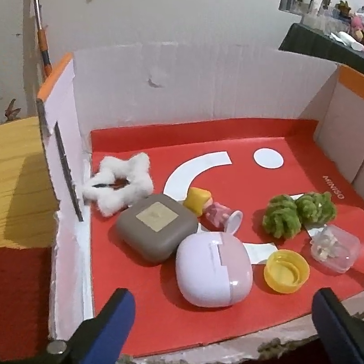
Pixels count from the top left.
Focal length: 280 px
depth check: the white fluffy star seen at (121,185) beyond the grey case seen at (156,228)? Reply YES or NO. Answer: YES
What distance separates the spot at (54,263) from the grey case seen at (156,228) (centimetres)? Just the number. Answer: 7.4
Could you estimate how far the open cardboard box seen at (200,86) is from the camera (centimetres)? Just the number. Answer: 25.6
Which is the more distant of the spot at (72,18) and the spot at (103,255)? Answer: spot at (72,18)
